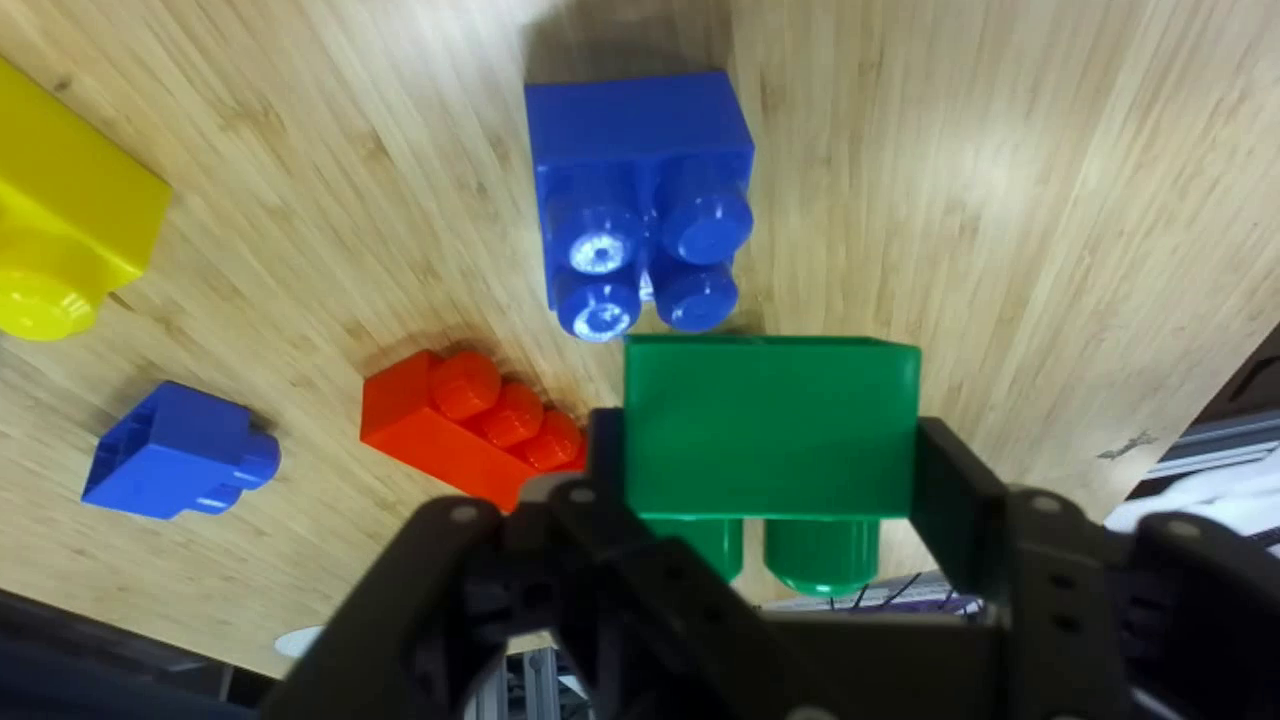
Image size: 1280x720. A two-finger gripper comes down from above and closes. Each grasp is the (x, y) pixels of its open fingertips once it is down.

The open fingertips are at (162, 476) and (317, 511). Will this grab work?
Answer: No

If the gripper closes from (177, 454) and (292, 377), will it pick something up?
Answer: No

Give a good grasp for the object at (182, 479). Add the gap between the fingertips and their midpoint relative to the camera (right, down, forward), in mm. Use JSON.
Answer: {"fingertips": [[146, 381], [302, 444]], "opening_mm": 73, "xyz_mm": [-182, 23, 328]}

